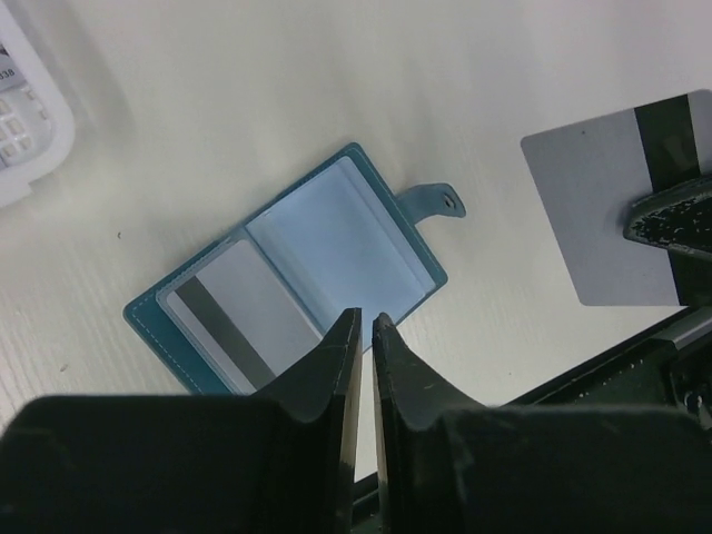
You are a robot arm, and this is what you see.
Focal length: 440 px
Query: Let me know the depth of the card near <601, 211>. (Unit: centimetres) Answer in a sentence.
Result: It's about 15 centimeters away.
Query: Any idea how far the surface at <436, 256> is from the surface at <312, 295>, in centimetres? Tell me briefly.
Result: Around 9 centimeters.
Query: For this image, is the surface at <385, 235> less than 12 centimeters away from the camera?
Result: no
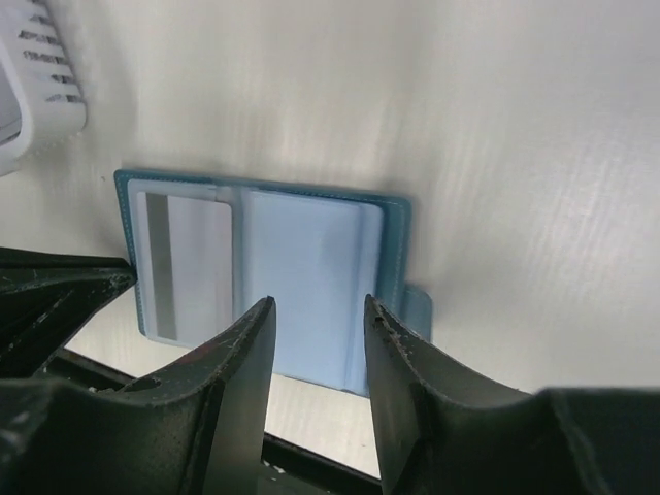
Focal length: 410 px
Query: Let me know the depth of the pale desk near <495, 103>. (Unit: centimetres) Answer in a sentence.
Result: It's about 16 centimeters away.
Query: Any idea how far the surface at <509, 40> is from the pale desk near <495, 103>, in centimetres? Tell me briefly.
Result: Around 2 centimeters.
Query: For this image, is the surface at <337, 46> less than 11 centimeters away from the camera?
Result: no
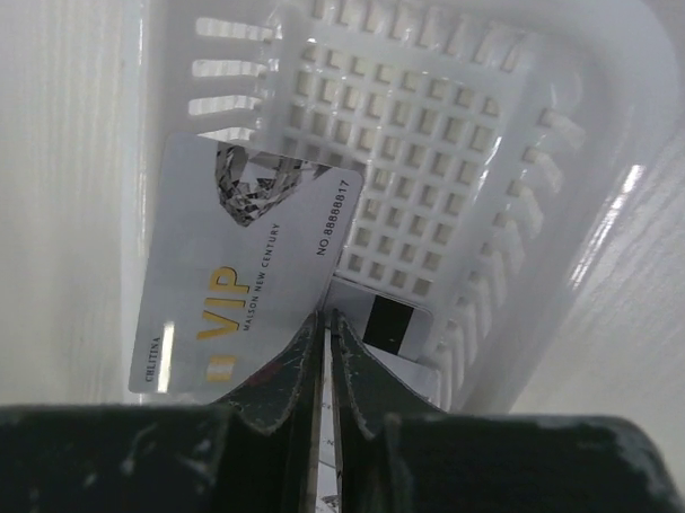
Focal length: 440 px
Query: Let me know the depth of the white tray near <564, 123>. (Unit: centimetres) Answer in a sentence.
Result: It's about 11 centimeters away.
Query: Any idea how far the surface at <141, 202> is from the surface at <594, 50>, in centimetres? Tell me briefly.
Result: Around 14 centimeters.
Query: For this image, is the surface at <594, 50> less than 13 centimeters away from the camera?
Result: yes
